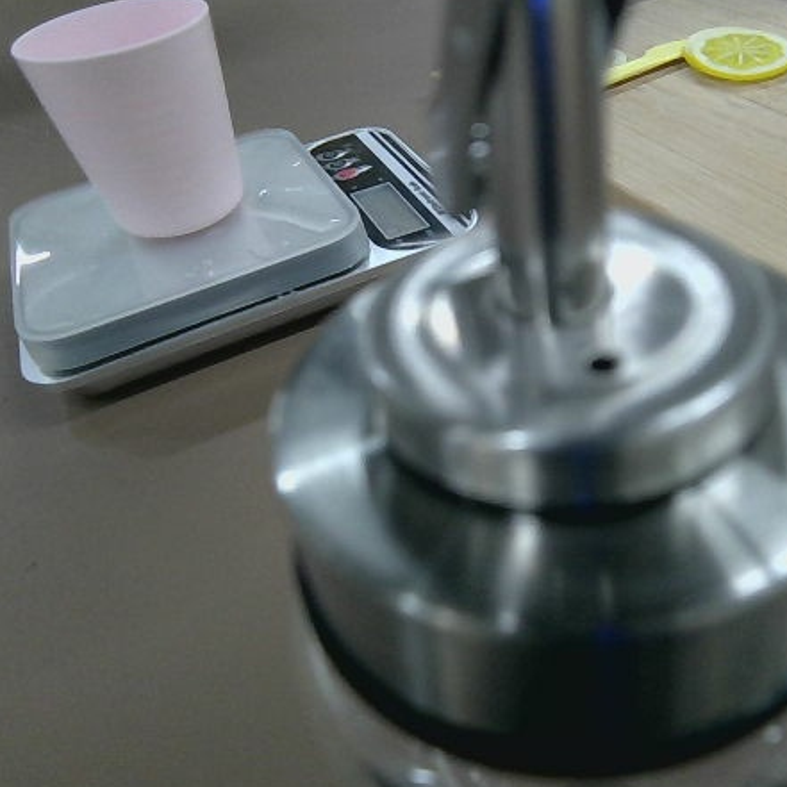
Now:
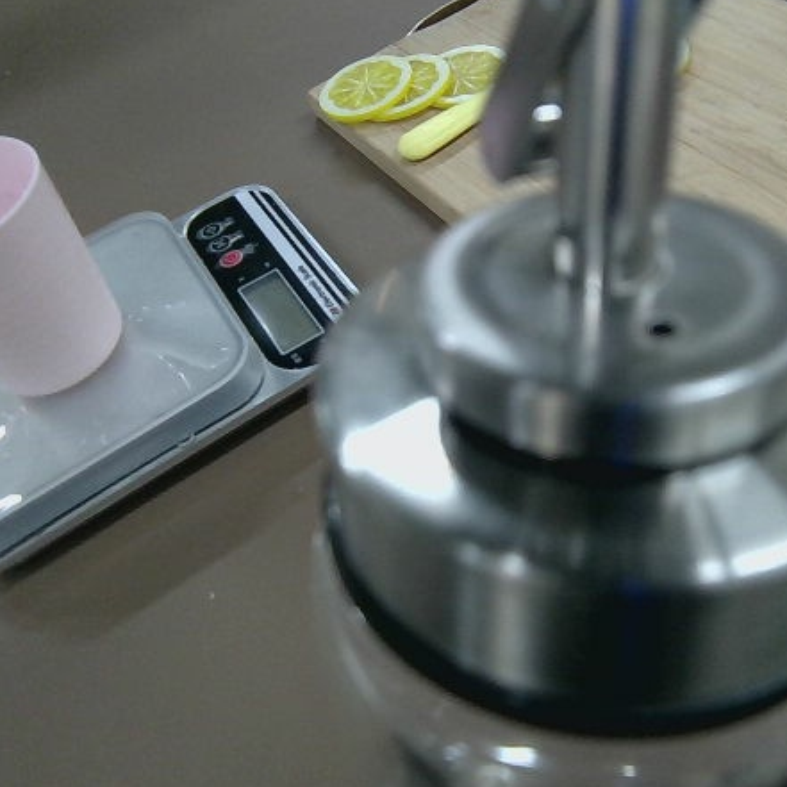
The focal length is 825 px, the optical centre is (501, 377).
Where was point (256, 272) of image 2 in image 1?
[368, 183]
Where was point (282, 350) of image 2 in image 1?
[388, 236]
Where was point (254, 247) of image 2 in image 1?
[369, 167]
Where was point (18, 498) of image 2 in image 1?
[117, 313]
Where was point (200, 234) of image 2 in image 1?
[320, 157]
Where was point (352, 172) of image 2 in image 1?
hidden
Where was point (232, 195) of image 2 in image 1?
[353, 133]
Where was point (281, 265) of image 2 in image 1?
[393, 180]
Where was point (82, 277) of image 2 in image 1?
[220, 125]
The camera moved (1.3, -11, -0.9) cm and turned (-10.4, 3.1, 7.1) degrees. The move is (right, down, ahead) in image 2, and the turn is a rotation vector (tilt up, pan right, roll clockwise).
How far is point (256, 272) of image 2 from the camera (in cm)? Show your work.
Match in image 1: (368, 183)
Lens distortion: small
Without the rotation = (368, 183) rotated by (10.4, -3.1, -7.1) degrees = (278, 36)
Shift in y = 36 − 272 = -236 px
Pixels from centre = 36 − 377 = -341 px
Depth = (focal length × move down − pixels from centre × move ahead) ÷ shift = (825 × (-11) − (-341) × (-0.9)) ÷ (-236) = (-9075 − 306.9) ÷ (-236) = -9381.9 ÷ (-236) = 39.8 cm
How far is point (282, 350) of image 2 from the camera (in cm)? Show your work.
Match in image 1: (388, 236)
Lens distortion: small
Without the rotation = (388, 236) rotated by (10.4, -3.1, -7.1) degrees = (308, 92)
Shift in y = 92 − 350 = -258 px
Pixels from centre = 92 − 377 = -285 px
Depth = (focal length × move down − pixels from centre × move ahead) ÷ shift = (825 × (-11) − (-285) × (-0.9)) ÷ (-258) = (-9075 − 256.5) ÷ (-258) = -9331.5 ÷ (-258) = 36.2 cm
